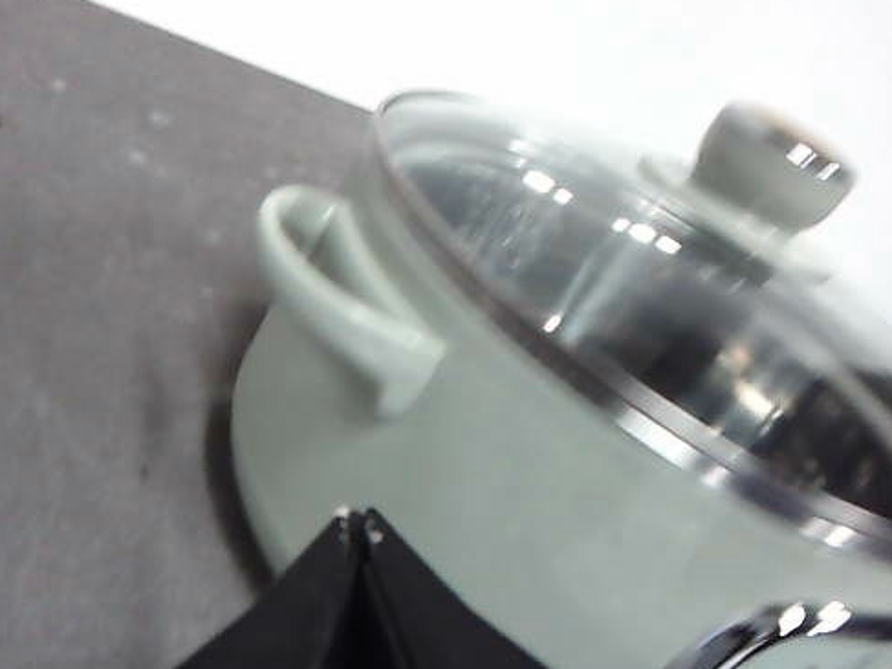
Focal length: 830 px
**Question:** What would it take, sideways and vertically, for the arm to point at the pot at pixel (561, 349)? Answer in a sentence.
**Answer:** Pointing the fingers straight at the pot at pixel (561, 349) calls for a shift of 4.8 cm to the right and 0.8 cm up.

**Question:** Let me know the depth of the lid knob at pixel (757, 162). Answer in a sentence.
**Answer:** The distance between the camera and the lid knob at pixel (757, 162) comes out to 25.3 cm.

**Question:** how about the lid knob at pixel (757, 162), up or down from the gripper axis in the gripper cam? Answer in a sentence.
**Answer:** The gripper, to aim squarely at the lid knob at pixel (757, 162), must move in the image up.

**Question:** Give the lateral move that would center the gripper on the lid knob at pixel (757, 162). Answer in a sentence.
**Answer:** The side-to-side move that centers the gripper on the lid knob at pixel (757, 162) is 12.0 cm to the right.

